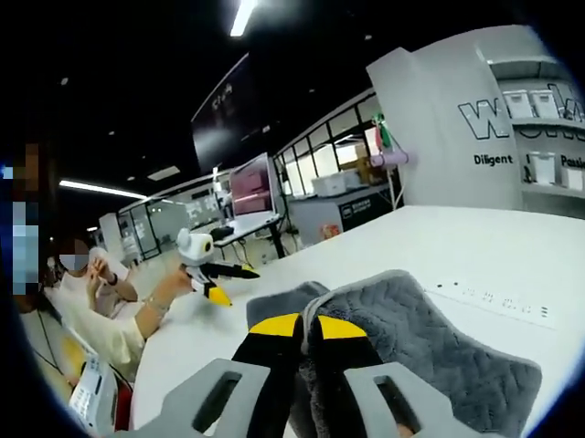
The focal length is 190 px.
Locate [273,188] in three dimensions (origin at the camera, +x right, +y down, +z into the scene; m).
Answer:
(-0.116, -0.153, 0.737)

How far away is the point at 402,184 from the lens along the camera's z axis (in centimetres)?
244.3

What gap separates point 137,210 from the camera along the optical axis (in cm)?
489.6

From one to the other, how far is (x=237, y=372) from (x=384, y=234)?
2.190 feet

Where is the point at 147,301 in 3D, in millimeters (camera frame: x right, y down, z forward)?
(-385, 182, 334)

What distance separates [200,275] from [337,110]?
4.44 m

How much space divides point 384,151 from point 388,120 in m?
0.62

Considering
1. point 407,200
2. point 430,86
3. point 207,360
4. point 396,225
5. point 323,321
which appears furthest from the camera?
point 407,200

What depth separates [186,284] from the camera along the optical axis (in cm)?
37.5

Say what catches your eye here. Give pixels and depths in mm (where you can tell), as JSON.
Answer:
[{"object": "towel", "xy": [439, 347], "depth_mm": 127}, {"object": "monitor", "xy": [250, 187], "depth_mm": 797}, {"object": "table", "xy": [475, 247]}]

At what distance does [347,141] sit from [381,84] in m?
1.95

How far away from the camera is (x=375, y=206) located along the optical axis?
2450 millimetres

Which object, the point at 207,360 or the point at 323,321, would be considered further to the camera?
the point at 207,360

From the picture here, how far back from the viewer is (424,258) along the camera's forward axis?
403 mm

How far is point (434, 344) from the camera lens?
132mm

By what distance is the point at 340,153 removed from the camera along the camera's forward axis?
4.32 m

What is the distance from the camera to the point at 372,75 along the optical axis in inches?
81.24

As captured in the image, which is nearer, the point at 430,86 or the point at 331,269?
the point at 331,269
